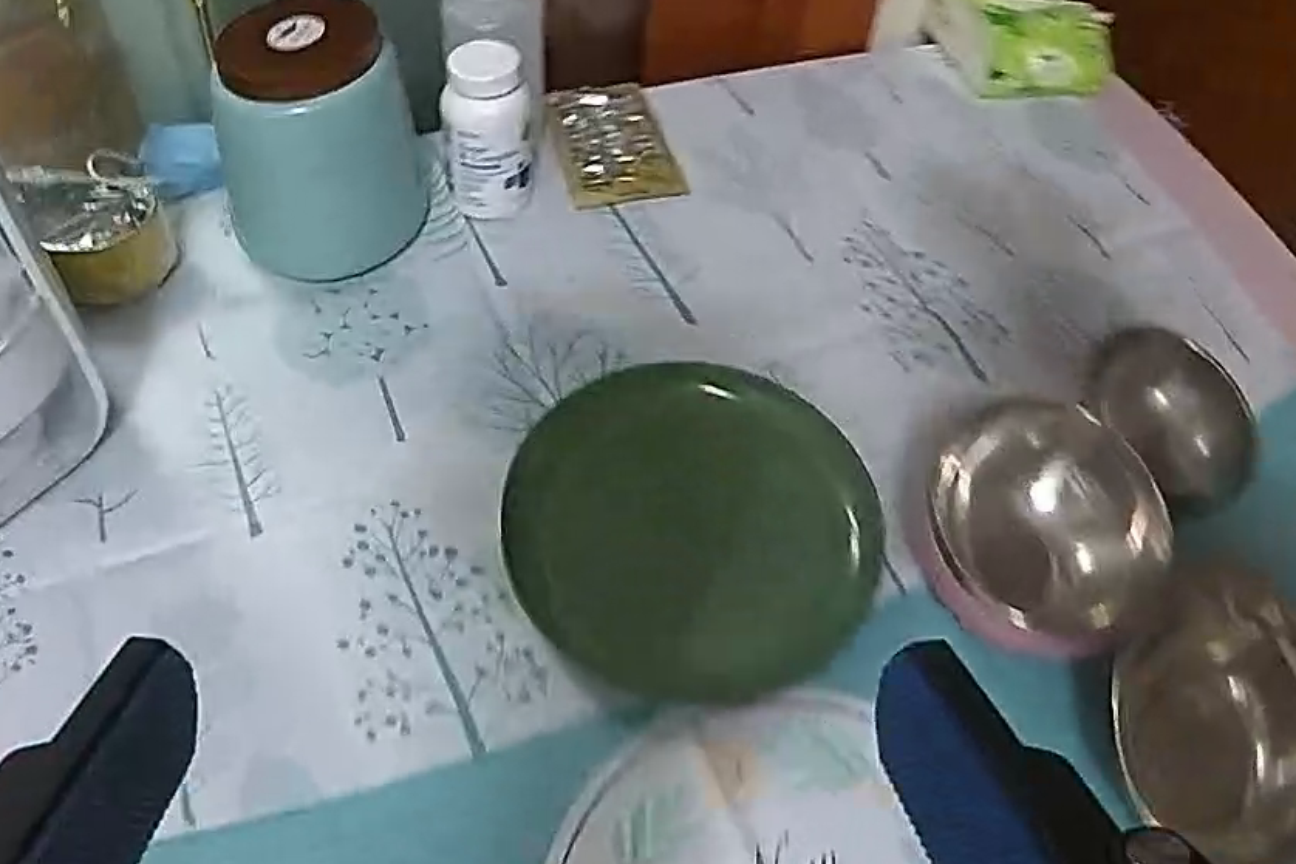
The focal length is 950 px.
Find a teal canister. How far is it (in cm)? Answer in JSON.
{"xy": [325, 147], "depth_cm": 45.4}
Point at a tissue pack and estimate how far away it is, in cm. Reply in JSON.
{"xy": [1021, 39], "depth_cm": 61.8}
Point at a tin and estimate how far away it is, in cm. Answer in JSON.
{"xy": [109, 240], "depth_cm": 49.0}
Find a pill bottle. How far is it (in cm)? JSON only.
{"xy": [491, 124], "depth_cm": 50.0}
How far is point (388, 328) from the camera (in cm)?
51.2
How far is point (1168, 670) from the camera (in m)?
0.37
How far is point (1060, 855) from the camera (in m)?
0.07
